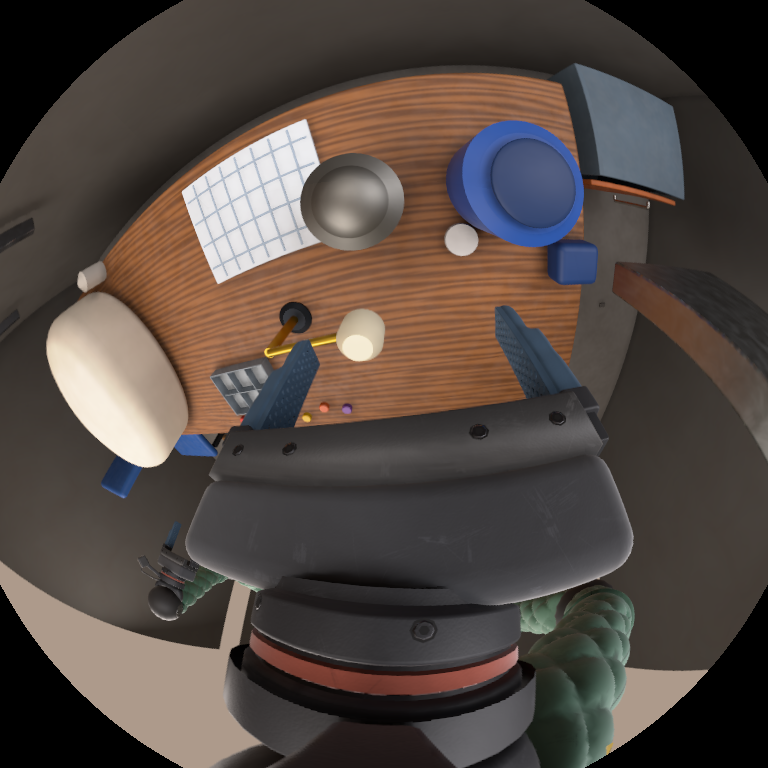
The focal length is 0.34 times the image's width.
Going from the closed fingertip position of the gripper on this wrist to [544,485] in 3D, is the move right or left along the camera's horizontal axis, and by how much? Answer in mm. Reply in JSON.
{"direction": "right", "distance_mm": 22}

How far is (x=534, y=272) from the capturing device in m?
0.56

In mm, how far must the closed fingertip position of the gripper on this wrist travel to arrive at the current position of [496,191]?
349

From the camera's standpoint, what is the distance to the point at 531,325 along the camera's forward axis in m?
0.66

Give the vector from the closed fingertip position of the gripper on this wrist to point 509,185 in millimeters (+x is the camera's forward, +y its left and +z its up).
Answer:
(137, -183, 277)

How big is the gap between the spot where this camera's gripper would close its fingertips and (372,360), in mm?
629

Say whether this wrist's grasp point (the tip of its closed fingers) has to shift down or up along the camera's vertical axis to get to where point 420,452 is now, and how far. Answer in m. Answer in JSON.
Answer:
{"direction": "down", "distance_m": 0.044}

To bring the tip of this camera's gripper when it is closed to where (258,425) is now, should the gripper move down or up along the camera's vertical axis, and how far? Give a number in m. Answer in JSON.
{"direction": "down", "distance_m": 0.046}

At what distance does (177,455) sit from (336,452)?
3.16 metres

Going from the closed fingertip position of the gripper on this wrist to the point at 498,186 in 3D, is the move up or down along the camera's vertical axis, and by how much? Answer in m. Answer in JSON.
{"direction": "up", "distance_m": 0.274}

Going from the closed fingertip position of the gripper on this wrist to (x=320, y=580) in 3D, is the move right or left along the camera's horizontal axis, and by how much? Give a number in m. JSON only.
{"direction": "left", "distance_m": 0.022}

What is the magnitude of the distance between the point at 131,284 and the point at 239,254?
0.57m

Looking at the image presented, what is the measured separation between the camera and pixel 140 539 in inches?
54.12

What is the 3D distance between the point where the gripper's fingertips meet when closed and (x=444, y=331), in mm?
581

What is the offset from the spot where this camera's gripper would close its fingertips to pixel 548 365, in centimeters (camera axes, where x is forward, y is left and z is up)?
(-6.4, -5.2, -2.1)

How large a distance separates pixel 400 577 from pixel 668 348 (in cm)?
199.9

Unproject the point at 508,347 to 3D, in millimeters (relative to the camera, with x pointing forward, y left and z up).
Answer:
(118, -62, 18)

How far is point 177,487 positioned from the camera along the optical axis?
6.700 ft

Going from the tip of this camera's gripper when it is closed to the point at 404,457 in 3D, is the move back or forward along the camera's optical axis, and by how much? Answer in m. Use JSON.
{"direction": "back", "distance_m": 0.092}

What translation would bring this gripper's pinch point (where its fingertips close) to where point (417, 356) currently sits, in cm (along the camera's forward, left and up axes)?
(60.7, -8.8, 5.2)
